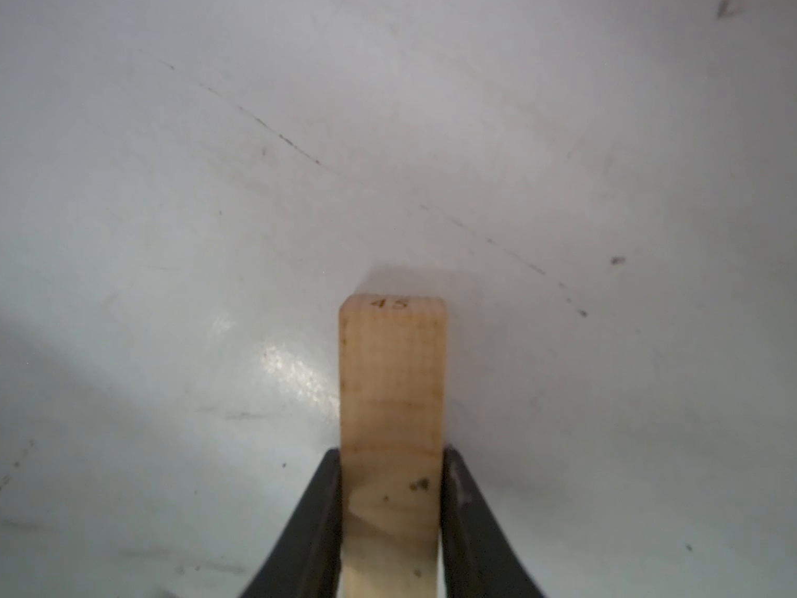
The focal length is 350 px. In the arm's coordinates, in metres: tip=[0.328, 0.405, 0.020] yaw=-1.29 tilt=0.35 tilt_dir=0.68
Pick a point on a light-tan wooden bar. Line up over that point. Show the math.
Light-tan wooden bar: at (391, 385)
Spot straight below the gripper: (386, 469)
Gap right in the image ≈ 0.003 m
Gap up in the image ≈ 0.028 m
Image right, in the arm's axes = (cos(yaw), sin(yaw)) = (cos(-1.29), sin(-1.29)) = (0.277, -0.961)
Image up, in the arm's axes = (-sin(yaw), cos(yaw)) = (0.961, 0.277)
Move = gap right × image right + gap up × image up = 0.003 × (0.277, -0.961) + 0.028 × (0.961, 0.277) = (0.028, 0.005) m
Goal = tip + move = (0.328, 0.405) + (0.028, 0.005) = (0.356, 0.410) m
Length of the move = √(0.028² + 0.005²) = 0.028 m
Lined up before the move (within 0.02 m)? 0.028 ≥ 0.02, so no
